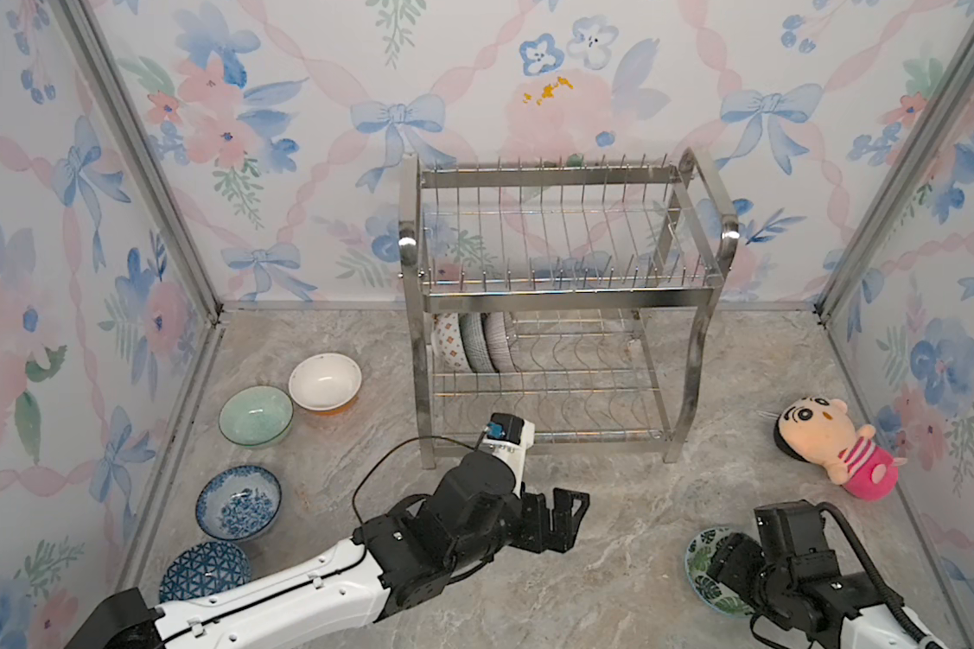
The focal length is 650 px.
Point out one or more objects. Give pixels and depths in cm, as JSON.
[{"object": "pale green bowl", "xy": [252, 416], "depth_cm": 103.9}]
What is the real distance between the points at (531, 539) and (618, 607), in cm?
26.4
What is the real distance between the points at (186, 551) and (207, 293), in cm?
54.3
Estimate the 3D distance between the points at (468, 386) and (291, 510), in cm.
34.2
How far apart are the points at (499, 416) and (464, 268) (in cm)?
54.9
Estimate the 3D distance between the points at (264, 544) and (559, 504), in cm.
47.4
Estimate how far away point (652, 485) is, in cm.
99.2
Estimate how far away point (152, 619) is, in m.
0.447
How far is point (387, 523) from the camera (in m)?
0.605
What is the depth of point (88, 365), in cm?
88.3
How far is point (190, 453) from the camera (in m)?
1.036
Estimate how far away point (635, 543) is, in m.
0.935
